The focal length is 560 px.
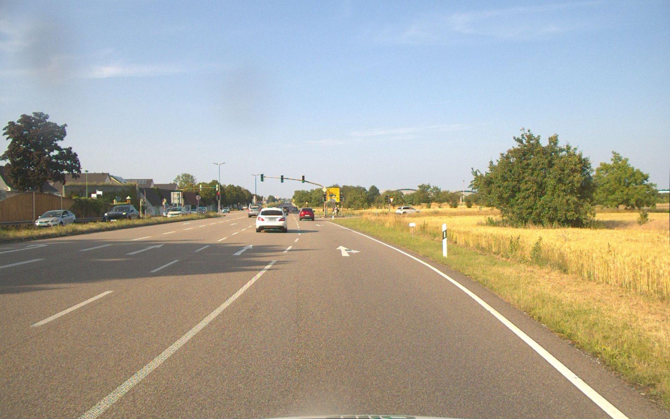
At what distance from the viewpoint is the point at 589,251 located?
13.9m

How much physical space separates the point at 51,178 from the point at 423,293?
61482 mm

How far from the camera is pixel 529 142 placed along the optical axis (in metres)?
33.5

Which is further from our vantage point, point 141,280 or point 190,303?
point 141,280

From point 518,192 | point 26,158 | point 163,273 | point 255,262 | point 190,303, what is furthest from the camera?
point 26,158

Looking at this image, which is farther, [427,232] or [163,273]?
[427,232]

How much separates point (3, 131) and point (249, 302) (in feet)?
212

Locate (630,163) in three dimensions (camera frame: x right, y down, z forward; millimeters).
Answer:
(37342, -5210, 72707)

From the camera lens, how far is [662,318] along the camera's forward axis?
25.9 feet

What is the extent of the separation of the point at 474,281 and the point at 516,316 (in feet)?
12.5

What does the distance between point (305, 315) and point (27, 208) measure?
48.5 metres

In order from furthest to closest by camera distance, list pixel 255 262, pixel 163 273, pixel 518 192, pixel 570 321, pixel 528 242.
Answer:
pixel 518 192 → pixel 528 242 → pixel 255 262 → pixel 163 273 → pixel 570 321

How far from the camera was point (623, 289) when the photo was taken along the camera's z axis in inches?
445

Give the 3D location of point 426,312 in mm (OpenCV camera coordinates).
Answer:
(1290, 1512, 8422)

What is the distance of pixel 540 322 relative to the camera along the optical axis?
26.0 ft

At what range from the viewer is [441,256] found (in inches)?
674

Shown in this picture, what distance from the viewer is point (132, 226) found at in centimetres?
3882

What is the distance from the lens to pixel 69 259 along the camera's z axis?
16.0 metres

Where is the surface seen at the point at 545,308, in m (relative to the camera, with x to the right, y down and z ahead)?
(3.06, 1.45, 8.39)

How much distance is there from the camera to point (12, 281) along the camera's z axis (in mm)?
11178

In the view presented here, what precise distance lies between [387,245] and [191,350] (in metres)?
17.9

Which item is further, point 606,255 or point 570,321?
point 606,255

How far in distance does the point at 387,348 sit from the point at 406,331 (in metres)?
1.02
